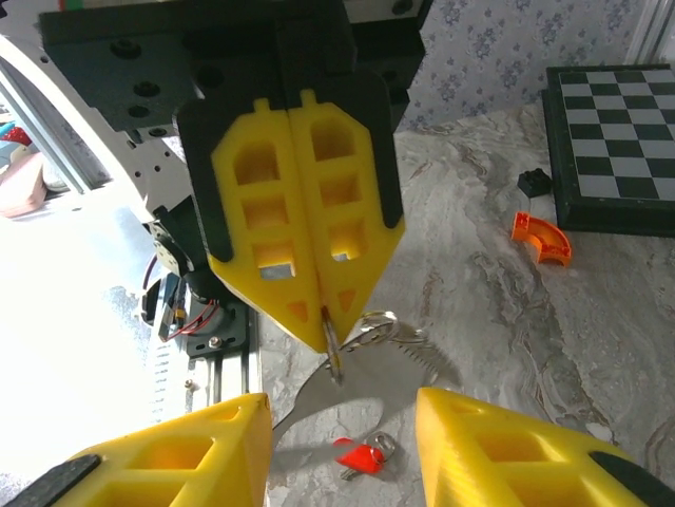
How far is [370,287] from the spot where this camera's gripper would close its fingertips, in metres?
0.031

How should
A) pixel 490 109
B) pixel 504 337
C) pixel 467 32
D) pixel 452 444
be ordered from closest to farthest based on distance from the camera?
pixel 452 444 → pixel 504 337 → pixel 467 32 → pixel 490 109

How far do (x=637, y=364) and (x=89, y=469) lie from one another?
1.504 ft

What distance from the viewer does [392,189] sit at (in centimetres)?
10.6

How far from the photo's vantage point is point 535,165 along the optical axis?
598 millimetres

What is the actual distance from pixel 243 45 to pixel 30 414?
0.513 m

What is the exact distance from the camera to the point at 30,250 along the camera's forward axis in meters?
0.632

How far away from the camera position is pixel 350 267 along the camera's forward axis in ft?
0.348

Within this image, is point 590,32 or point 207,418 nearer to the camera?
point 207,418

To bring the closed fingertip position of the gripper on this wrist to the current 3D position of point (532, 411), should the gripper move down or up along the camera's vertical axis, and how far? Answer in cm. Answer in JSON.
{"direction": "down", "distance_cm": 10.7}

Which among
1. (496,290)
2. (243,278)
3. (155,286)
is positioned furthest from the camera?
(155,286)

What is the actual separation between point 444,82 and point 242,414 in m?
0.750

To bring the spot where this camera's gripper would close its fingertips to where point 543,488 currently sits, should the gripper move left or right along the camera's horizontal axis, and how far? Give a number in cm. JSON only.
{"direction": "right", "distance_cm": 2.9}

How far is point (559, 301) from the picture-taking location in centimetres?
44.0

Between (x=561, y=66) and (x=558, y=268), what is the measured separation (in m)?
0.473

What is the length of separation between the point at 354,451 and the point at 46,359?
0.389m

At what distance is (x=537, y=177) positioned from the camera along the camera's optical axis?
55.3cm

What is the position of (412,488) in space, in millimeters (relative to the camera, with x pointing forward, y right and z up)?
(342, 62, -196)

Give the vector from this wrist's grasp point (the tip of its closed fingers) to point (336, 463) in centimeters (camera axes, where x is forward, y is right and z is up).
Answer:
(27.2, -0.3, -15.1)

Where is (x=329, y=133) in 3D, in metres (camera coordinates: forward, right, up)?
(0.104, -0.002, 0.030)

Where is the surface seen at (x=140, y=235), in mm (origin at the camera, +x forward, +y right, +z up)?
(618, -299, 29)

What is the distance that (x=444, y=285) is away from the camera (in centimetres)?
47.8

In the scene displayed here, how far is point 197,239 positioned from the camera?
41.5cm

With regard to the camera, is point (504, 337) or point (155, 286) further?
point (155, 286)

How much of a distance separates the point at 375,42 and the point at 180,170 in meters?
0.324

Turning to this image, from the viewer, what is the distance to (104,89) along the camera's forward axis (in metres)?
0.107

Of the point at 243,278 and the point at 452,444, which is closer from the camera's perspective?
the point at 452,444
